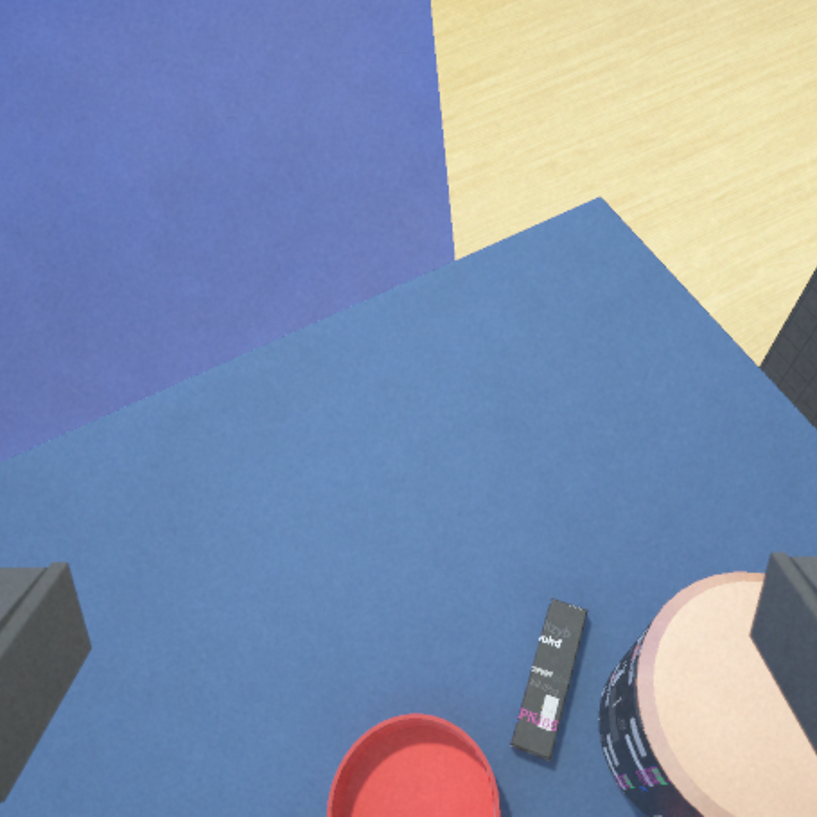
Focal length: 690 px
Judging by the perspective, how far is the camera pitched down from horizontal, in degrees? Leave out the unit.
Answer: 60
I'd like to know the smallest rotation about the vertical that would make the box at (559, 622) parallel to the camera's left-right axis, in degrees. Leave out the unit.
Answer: 69
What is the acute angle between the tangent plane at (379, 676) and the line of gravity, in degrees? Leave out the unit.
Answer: 90
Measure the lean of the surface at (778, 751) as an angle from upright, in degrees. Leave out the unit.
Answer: 90
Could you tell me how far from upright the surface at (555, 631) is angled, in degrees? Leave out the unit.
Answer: 90
